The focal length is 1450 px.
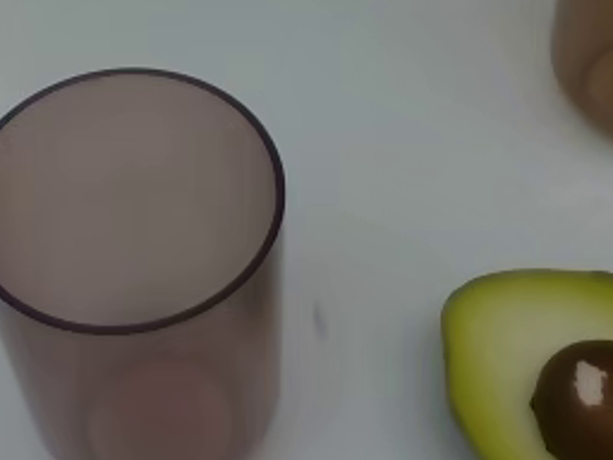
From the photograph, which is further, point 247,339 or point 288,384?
point 288,384

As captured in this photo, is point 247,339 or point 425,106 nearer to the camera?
point 247,339

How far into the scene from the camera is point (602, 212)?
437 mm

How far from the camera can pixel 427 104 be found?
0.46 meters

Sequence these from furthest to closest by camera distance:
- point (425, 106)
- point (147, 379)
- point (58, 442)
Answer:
point (425, 106) → point (58, 442) → point (147, 379)

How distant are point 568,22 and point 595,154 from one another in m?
0.04

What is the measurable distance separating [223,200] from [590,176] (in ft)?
0.44

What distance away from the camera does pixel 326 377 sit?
0.41 m

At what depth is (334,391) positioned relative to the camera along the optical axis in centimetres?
40.2

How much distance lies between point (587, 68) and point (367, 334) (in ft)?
0.33

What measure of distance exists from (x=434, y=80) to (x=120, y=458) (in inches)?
6.78

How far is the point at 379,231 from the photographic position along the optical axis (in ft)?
1.42

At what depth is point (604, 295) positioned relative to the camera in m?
0.38

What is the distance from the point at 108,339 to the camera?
0.30 metres

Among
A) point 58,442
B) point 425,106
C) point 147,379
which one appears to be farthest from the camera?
point 425,106

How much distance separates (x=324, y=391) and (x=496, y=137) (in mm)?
103

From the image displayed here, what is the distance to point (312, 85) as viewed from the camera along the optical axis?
46.2 centimetres

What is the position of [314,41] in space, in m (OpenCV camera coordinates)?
(0.003, -0.061, 0.472)

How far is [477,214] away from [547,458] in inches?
3.87

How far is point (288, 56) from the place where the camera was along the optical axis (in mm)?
469

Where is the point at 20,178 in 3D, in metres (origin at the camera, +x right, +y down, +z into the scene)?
(-0.067, -0.012, 0.335)

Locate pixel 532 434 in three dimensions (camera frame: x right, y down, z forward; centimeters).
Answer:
(5.4, 5.0, 36.1)
